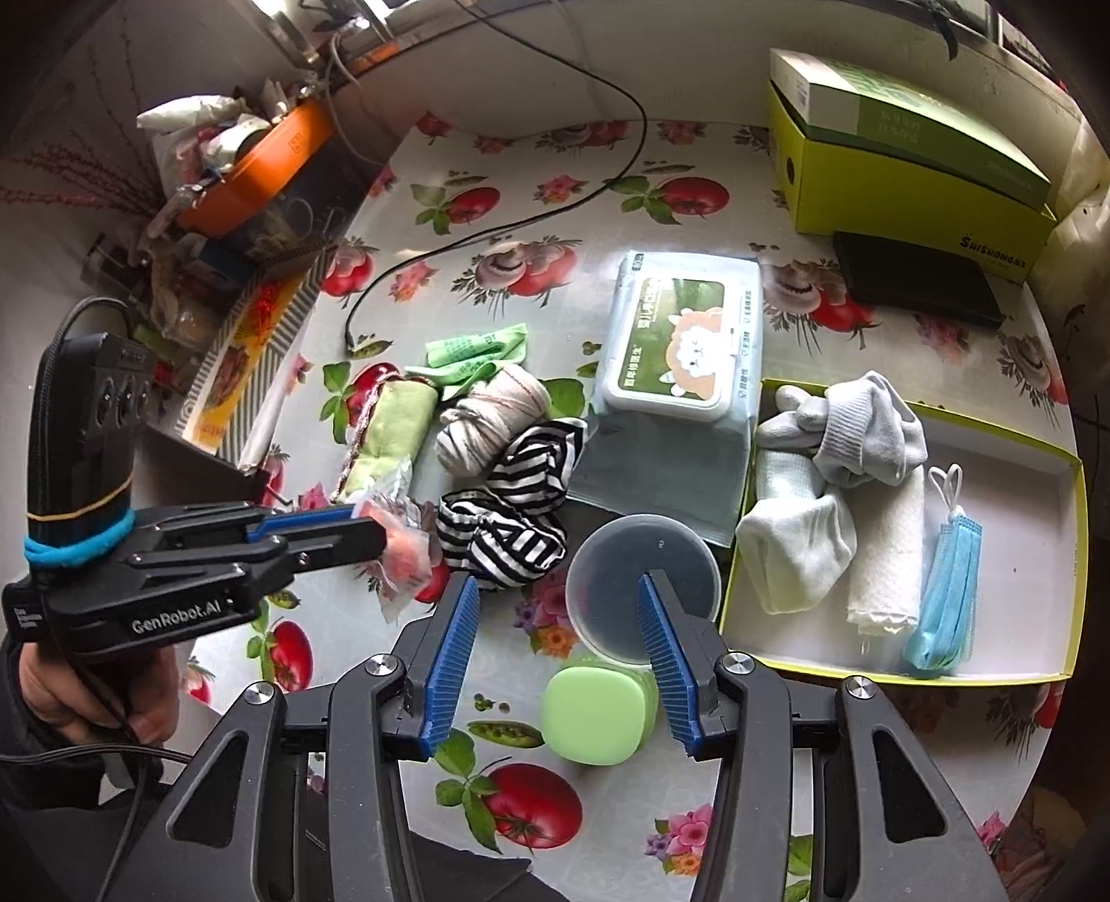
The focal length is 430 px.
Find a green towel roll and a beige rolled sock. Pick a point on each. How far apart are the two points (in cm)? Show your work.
Green towel roll: at (393, 438), depth: about 29.6 cm
Beige rolled sock: at (490, 417), depth: about 26.0 cm
Difference across the image: about 7.9 cm
Depth difference = 29.6 - 26.0 = 3.6 cm
Distance = sqrt(difference across the image^2 + depth difference^2) = sqrt(7.9^2 + 3.6^2) = 8.7 cm
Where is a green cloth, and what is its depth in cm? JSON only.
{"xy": [476, 351], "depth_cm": 31.2}
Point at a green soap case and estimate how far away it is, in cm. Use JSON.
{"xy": [601, 715], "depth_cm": 16.8}
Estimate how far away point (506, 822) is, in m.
0.211
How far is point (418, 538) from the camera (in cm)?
18.4
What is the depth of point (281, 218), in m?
0.445
